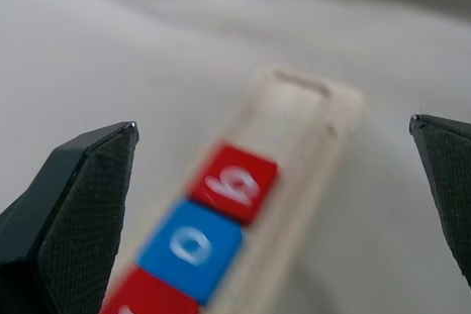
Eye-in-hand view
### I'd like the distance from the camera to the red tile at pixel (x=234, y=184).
approximately 0.167 m

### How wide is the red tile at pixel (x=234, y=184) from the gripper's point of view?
approximately 0.029 m

